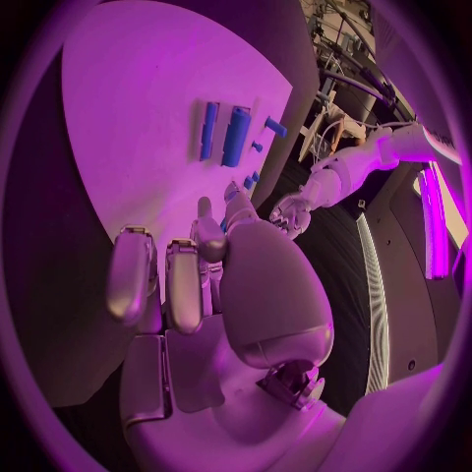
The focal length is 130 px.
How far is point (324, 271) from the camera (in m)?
1.122
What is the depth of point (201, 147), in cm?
13.4
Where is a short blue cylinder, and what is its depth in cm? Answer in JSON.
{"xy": [277, 128], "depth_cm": 21.0}
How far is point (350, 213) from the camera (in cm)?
207.5
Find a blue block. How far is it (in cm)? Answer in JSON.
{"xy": [240, 122], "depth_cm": 13.1}
